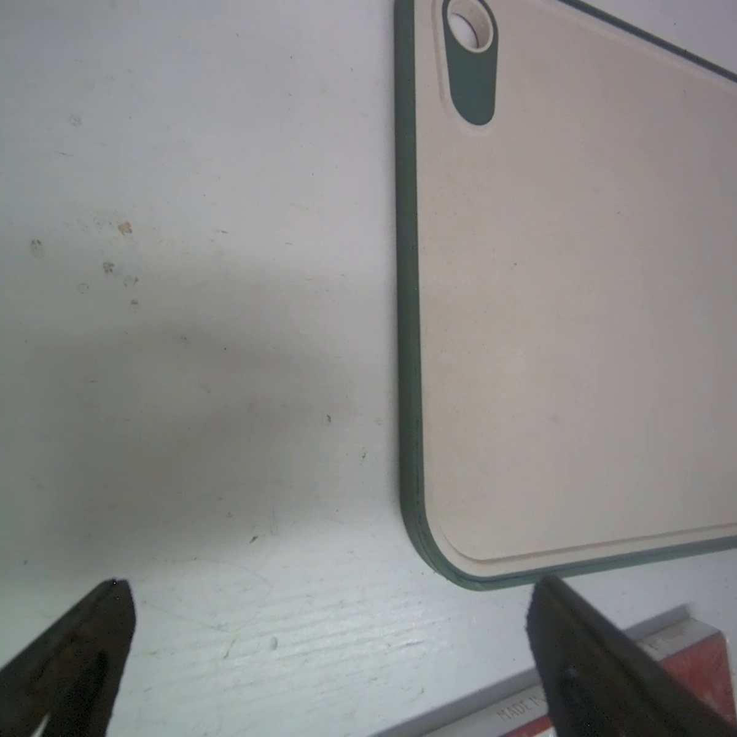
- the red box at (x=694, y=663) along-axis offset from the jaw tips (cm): 6
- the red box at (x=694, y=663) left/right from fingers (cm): right: 18
